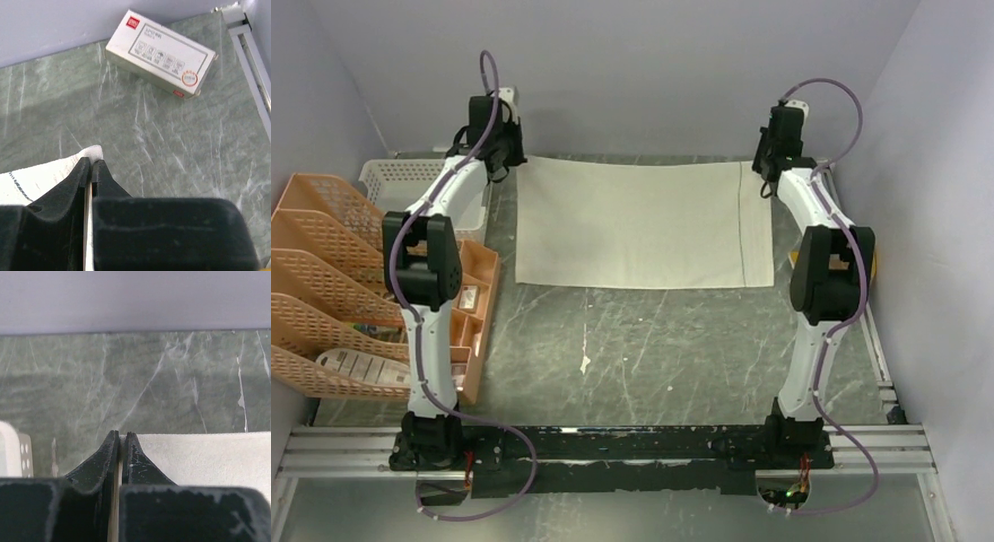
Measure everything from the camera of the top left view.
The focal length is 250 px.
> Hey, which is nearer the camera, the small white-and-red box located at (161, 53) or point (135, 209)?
Point (135, 209).
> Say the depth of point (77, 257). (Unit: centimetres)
7.1 cm.
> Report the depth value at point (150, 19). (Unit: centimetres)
30.5 cm.
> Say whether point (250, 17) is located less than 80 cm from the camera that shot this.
Yes.
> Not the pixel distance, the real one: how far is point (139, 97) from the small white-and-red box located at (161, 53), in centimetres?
5.6 cm.
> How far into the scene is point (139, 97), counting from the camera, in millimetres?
303 mm.
